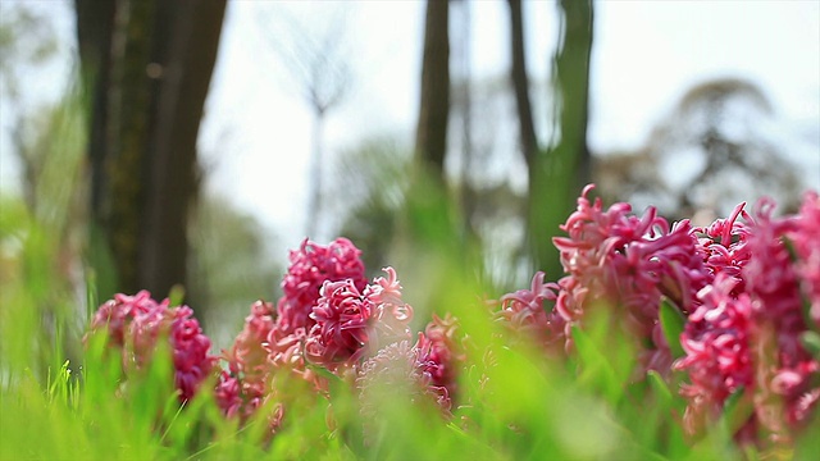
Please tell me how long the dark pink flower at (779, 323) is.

13.8 centimetres.

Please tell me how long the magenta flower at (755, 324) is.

14.2 centimetres.

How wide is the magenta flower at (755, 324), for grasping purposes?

7.3 centimetres.

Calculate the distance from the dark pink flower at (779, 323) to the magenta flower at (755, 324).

1.5 centimetres.

